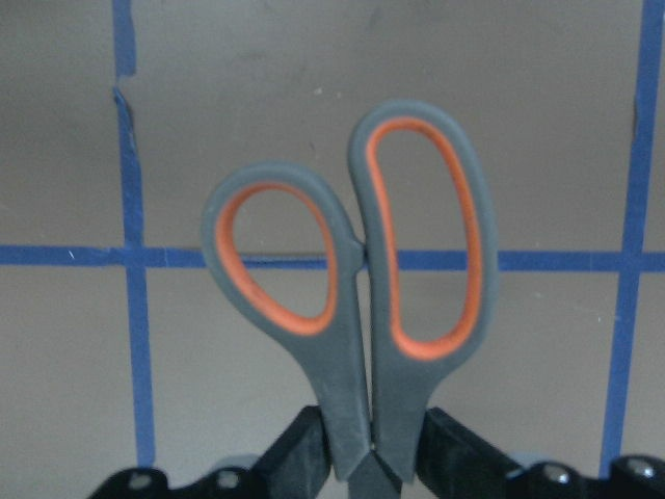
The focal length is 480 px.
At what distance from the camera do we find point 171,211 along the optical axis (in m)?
0.232

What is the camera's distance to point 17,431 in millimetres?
251

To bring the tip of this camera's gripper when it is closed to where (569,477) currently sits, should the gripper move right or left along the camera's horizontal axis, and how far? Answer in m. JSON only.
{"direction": "right", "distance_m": 0.038}

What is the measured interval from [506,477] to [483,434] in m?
0.151

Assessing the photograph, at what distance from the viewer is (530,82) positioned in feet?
0.718

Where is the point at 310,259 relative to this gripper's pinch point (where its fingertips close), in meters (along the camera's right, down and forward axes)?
(-0.024, -0.054, 0.073)

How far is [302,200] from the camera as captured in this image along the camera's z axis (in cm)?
22.2

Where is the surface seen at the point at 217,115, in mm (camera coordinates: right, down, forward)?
(-54, -63, 225)

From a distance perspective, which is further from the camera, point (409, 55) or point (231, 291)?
point (409, 55)

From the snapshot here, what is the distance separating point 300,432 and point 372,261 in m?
0.053

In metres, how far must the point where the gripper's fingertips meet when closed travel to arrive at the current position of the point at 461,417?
0.102

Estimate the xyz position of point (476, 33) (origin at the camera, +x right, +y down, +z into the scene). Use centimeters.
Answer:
(6.4, -9.8, 21.6)

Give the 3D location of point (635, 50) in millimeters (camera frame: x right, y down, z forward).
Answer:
(136, -91, 216)

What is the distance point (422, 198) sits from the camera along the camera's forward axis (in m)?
0.228

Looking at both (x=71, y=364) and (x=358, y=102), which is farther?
(x=71, y=364)

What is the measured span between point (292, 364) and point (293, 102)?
0.127 meters

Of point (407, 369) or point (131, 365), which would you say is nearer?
point (407, 369)

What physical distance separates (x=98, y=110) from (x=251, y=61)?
0.076m

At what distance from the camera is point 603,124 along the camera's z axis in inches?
8.70

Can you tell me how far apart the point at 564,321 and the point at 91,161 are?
24.0 centimetres

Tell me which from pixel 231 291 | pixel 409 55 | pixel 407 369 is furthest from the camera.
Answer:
pixel 409 55

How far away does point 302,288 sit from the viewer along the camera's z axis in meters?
0.236

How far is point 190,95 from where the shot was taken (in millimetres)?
223

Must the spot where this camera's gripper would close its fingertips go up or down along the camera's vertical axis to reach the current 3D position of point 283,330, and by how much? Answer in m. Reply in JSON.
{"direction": "up", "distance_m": 0.034}

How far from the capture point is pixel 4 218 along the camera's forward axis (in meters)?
0.234

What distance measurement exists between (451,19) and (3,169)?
0.222 m

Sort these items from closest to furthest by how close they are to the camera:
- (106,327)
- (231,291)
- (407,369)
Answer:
(407,369), (231,291), (106,327)
